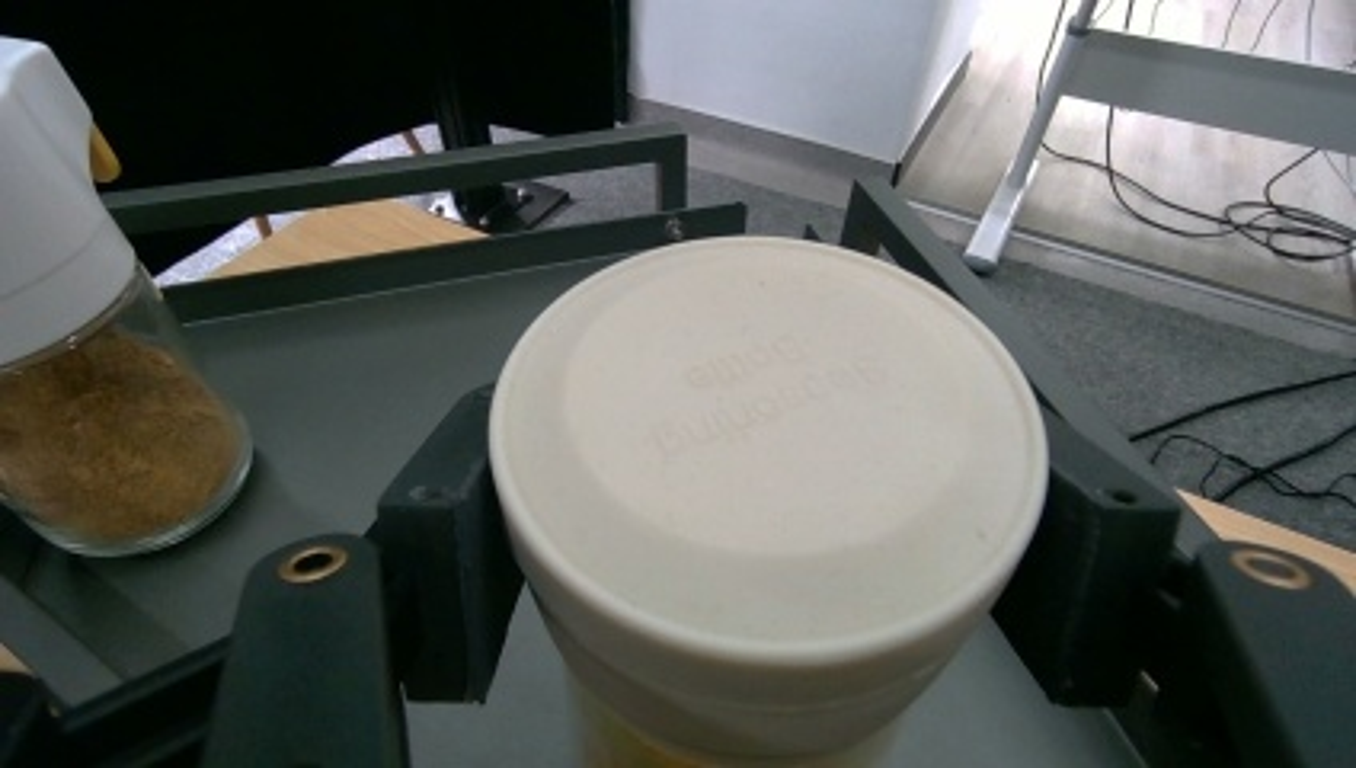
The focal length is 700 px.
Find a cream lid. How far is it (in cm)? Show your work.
Pixel: (769, 481)
Opposite edges: (500, 500), (1040, 500)
Size in the image = 1040 - 500 = 540 px
Physical size ≈ 5.4 cm
Depth = focal length × physical size / size in the image = 700 × 5.4 / 540 = 7.0 cm
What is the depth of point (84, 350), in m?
0.157
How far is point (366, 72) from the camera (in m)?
1.266
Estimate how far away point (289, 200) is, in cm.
26.0
